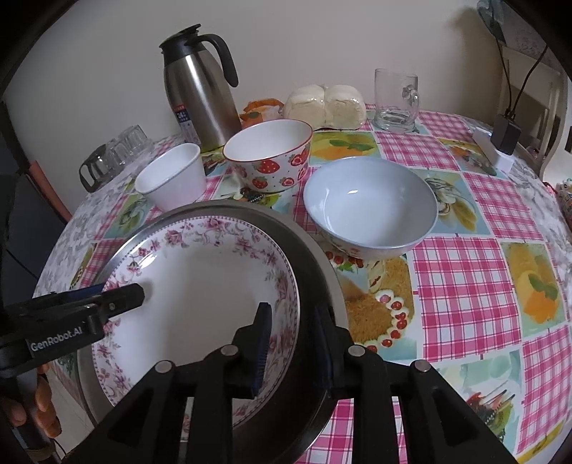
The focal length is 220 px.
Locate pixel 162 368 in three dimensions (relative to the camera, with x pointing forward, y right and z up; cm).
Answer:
(6.1, -4.6, -4.3)

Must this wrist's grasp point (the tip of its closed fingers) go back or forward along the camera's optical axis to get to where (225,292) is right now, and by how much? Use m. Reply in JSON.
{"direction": "forward", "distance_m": 0.044}

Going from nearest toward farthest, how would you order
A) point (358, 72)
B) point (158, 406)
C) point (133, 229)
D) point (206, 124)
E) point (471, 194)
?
point (158, 406)
point (471, 194)
point (133, 229)
point (206, 124)
point (358, 72)

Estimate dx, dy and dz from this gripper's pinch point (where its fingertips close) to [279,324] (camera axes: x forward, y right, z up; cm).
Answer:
(0.7, -0.8, -1.0)

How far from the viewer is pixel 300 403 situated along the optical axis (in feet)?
0.29

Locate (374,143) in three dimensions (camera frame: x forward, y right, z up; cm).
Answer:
(30.1, 13.4, 17.2)

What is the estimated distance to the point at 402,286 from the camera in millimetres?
171

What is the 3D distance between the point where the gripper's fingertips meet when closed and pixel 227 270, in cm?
7.6

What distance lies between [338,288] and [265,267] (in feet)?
0.20

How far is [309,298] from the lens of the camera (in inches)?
4.89

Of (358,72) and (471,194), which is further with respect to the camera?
(358,72)

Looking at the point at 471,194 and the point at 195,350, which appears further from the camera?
the point at 471,194

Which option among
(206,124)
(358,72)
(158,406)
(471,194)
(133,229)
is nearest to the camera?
(158,406)

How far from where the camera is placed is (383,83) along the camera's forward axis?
0.882 ft

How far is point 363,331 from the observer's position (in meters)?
0.16

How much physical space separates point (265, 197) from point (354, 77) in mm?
423

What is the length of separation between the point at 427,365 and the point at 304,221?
0.19 metres

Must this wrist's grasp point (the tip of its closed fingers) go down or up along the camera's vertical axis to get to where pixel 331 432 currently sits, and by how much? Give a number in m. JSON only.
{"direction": "down", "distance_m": 0.092}

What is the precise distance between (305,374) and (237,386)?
45 mm

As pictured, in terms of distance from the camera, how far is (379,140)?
30.6 centimetres

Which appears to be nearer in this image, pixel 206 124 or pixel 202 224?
pixel 202 224

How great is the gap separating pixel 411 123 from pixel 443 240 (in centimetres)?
26.3

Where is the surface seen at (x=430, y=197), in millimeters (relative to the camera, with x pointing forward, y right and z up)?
(155, 120, 46)

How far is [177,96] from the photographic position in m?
0.29

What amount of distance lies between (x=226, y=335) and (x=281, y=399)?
0.08 m

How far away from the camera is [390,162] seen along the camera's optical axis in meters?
0.19

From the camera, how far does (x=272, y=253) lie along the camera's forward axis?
15.6 cm
